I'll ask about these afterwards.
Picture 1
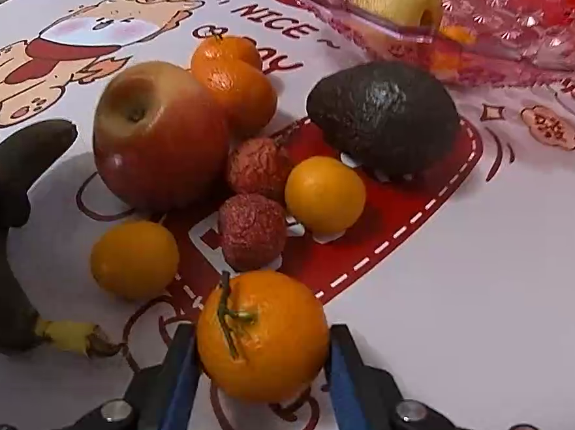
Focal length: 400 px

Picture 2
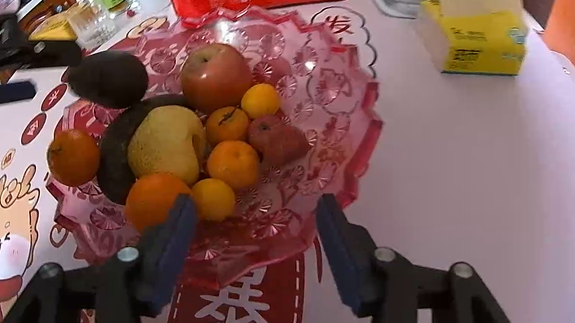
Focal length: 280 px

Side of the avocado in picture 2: left.
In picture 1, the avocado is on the right.
